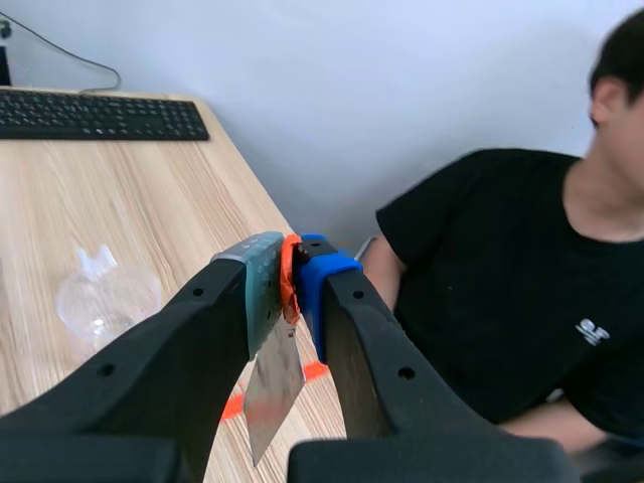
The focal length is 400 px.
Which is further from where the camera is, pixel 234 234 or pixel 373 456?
pixel 234 234

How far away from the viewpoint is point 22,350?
402 mm

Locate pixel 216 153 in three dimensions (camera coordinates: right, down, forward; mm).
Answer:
(-213, -164, 753)

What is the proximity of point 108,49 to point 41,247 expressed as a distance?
1.768ft

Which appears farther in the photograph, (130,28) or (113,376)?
(130,28)

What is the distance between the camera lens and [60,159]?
1.963 feet

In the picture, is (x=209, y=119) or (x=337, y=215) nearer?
(x=209, y=119)

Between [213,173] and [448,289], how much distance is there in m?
0.461

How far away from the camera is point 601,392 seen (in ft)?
1.990

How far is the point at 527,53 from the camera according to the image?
73.6cm

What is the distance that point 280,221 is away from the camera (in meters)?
0.684

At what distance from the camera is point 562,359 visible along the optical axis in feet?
1.970

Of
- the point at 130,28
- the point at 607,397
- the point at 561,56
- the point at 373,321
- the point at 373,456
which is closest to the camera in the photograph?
the point at 373,456

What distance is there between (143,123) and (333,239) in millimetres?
546

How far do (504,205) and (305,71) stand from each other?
471mm

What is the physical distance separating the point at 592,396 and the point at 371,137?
2.068ft

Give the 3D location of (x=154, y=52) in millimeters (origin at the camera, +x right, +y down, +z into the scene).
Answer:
(-363, -390, 815)

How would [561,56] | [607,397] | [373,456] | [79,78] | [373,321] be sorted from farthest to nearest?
1. [79,78]
2. [561,56]
3. [607,397]
4. [373,321]
5. [373,456]

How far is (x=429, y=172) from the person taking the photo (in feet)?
2.988

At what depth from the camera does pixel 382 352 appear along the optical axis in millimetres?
70

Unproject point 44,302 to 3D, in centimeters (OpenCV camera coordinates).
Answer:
(-32.4, 7.2, 44.4)

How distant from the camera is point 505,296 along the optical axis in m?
0.624

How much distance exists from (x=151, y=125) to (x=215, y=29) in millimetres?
236
